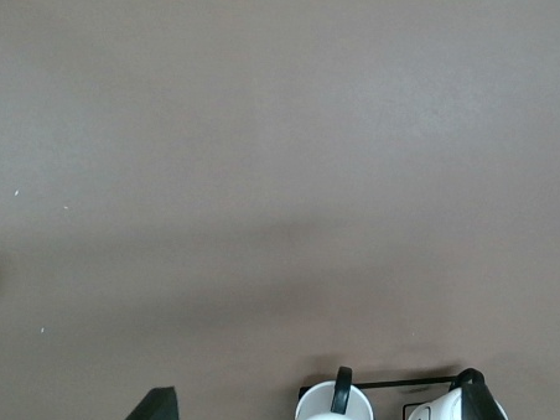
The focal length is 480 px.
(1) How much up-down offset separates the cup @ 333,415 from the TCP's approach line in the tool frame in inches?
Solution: That's 7.1 in down, gripper frame.
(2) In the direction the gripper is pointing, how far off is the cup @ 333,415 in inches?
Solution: 12.3 in forward.
